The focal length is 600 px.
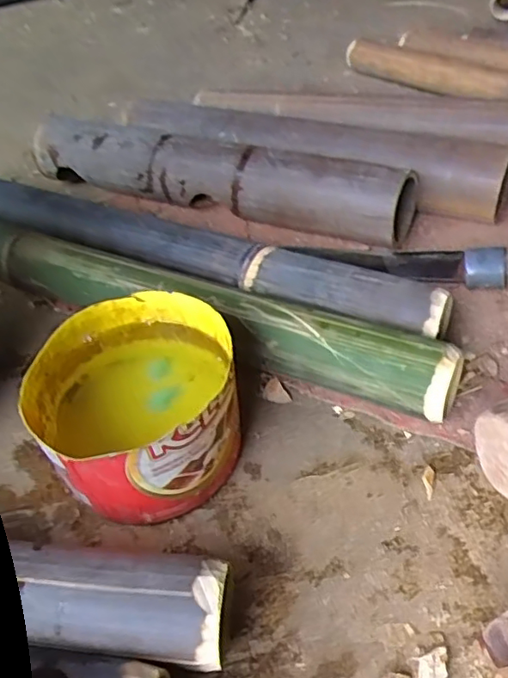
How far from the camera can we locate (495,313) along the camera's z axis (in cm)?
56.7

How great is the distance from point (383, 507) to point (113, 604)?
20.6 cm

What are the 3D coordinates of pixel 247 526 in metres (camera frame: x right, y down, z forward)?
(-0.004, 0.139, 0.440)

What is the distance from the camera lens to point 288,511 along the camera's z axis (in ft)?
1.462

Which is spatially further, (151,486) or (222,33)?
(222,33)

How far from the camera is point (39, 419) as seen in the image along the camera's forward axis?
422 millimetres

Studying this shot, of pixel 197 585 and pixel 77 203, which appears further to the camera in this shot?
pixel 77 203

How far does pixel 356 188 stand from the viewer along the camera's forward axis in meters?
0.614

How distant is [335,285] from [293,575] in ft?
0.807

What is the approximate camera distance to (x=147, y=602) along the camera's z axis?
0.344m

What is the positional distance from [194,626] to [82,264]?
37.0 centimetres

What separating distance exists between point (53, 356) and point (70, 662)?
222 millimetres

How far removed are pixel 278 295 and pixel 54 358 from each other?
202 mm

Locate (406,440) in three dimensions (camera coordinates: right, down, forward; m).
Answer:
(0.123, 0.082, 0.482)

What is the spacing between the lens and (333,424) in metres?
0.503

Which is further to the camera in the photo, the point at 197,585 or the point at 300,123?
the point at 300,123

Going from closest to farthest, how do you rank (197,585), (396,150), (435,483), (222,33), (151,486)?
1. (197,585)
2. (151,486)
3. (435,483)
4. (396,150)
5. (222,33)

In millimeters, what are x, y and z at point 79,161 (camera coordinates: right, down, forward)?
(-229, -233, 784)

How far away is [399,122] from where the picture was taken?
69.8cm

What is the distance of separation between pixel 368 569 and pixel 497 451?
0.406ft

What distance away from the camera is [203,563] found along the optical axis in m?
0.362

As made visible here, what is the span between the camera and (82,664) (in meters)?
0.326

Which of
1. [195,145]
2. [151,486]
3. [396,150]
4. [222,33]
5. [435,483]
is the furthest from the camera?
[222,33]
